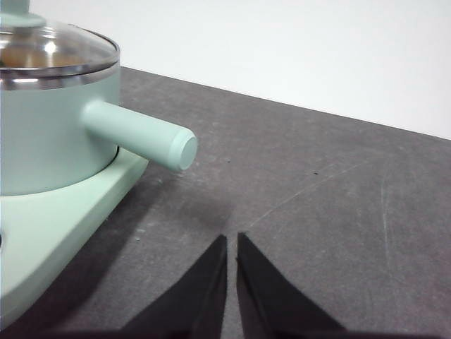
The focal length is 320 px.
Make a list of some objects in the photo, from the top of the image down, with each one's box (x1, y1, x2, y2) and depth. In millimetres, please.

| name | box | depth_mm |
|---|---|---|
| mint green pot | [0, 0, 197, 196] | 223 |
| mint green stove | [0, 0, 197, 328] | 239 |

